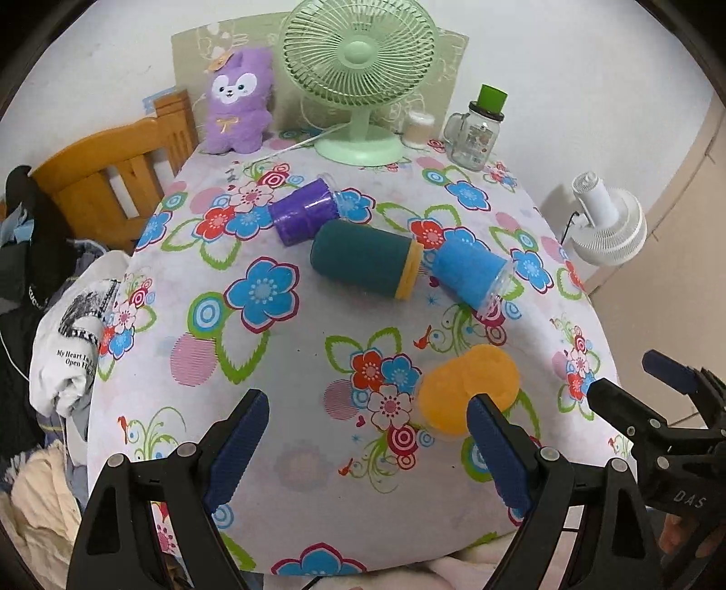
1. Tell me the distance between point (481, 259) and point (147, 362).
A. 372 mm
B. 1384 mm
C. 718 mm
A
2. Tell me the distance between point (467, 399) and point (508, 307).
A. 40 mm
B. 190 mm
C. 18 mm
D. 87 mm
B
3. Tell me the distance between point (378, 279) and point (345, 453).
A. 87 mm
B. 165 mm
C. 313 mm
B
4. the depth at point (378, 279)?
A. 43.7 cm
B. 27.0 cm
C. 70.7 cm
B
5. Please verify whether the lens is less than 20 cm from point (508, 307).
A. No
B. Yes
A
